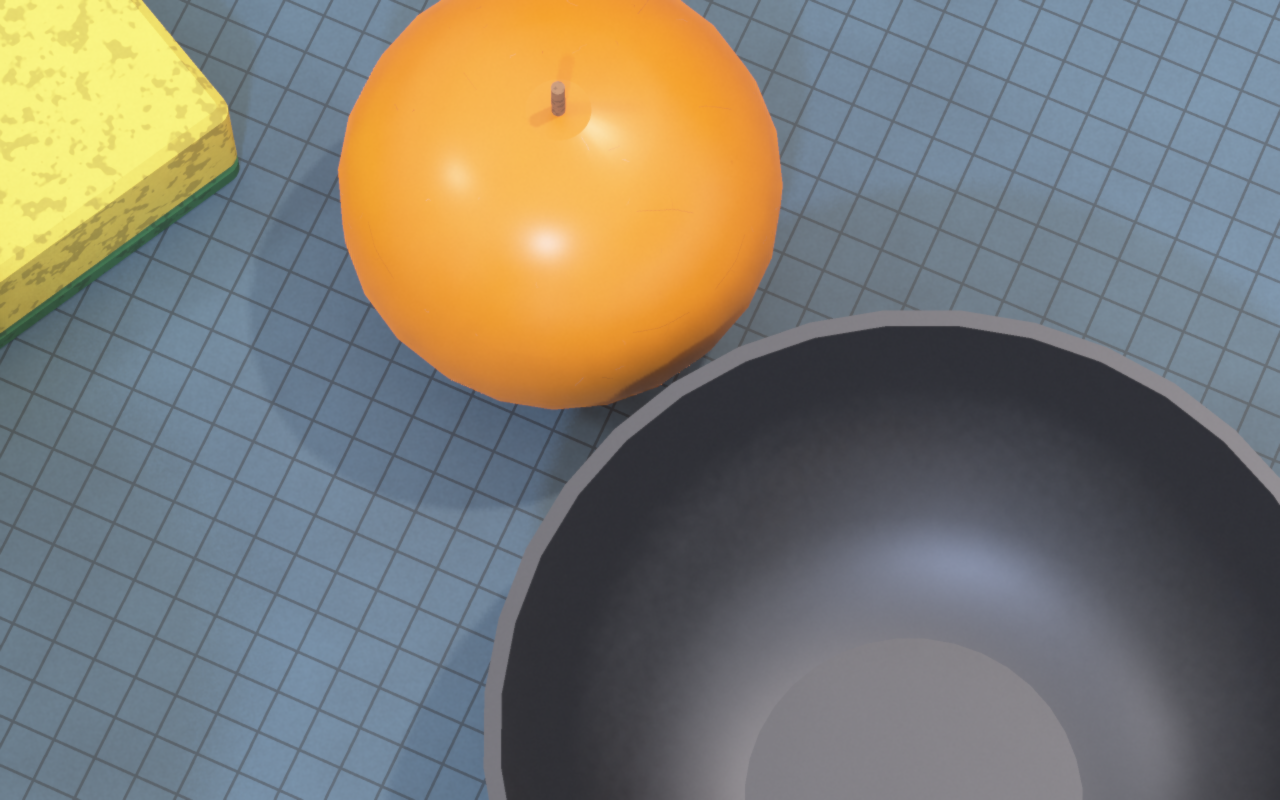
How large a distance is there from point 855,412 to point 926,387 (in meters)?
0.014

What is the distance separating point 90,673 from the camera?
0.892m

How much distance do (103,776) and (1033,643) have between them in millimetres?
174

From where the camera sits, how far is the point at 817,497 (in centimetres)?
88.4

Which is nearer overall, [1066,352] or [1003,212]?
[1066,352]

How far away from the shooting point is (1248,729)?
0.867 metres

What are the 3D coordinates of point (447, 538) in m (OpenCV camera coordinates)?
(-0.036, 0.026, 0.900)

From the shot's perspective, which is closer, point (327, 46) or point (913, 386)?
point (913, 386)

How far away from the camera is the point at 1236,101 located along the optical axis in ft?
3.051

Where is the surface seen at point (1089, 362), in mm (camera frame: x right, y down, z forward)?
(80, -7, 856)

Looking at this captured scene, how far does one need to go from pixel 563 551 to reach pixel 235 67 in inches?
5.43

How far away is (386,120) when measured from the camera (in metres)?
0.860

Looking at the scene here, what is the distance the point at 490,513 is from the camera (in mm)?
902

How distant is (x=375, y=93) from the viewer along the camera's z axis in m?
0.866

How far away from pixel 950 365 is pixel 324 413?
0.404 ft

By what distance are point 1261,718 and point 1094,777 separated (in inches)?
1.40

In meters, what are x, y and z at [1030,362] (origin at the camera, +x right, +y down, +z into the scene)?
(0.070, -0.007, 0.863)

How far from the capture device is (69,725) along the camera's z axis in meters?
0.888

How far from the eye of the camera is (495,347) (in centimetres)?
85.7
